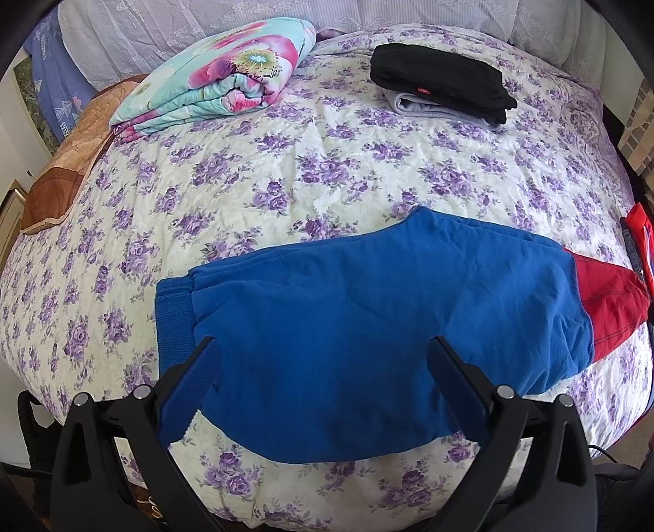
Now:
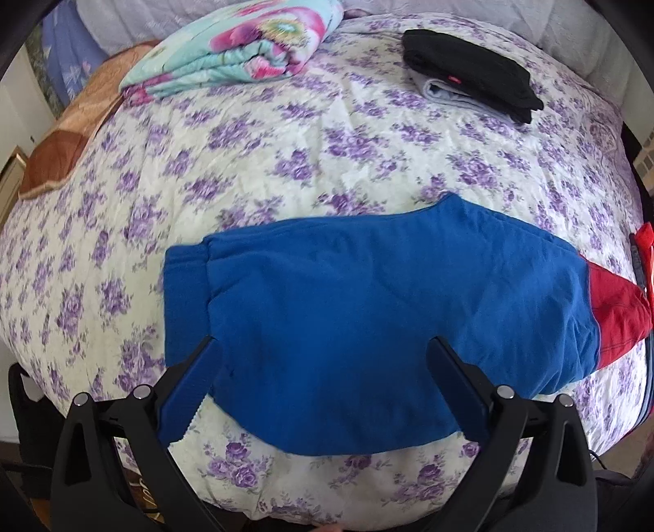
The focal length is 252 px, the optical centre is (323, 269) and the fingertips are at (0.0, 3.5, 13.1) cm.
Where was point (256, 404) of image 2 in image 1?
[242, 416]
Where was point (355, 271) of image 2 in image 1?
[327, 290]
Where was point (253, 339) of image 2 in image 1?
[235, 359]
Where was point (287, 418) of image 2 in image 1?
[270, 428]
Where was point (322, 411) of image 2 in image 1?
[304, 422]
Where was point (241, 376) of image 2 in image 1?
[228, 392]
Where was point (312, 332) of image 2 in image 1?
[289, 349]
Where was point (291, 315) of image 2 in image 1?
[268, 335]
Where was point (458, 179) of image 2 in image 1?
[430, 191]
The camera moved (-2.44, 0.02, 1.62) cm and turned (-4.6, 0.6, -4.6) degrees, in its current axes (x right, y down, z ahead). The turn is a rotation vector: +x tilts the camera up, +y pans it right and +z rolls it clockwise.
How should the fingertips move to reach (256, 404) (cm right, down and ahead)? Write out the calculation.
Match in image 1: (242, 416)
Lens distortion: too large to triangulate
Depth by eye ≈ 14.1 cm
Right of the camera ≈ -4.3 cm
Down from the camera ≈ 8.7 cm
From the fingertips = (right, down, depth) - fingertips = (-4.3, 8.7, 14.1) - (0.0, 3.5, 13.1) = (-4.3, 5.2, 1.0) cm
If I closed now, would that point be between the fingertips? no
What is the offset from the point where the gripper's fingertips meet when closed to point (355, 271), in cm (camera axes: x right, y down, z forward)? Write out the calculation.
Match in image 1: (327, 290)
Lens distortion: small
Without the rotation = (327, 290) rotated by (4.6, -0.6, 4.6) degrees = (323, 270)
Shift in x = 323 - 355 = -32 px
Pixels from centre = 323 - 323 = 0 px
Depth = (focal length × move right - pixels from centre × move ahead) / shift = (252 × (-2.44) - 0 × 1.62) / (-32) = (-614.88 - 0) / (-32) = -614.88 / (-32) = 19.2 cm
Right of the camera = (x - centre x) × depth / focal length = (355 - 323) × 19.2 / 252 = 2.4 cm
Down from the camera = (y - centre y) × depth / focal length = (271 - 269) × 19.2 / 252 = 0.2 cm
From the fingertips = (right, down, depth) - fingertips = (2.4, 0.2, 19.2) - (0.0, 3.5, 13.1) = (2.4, -3.3, 6.1) cm
If I closed now, would that point be between the fingertips? no
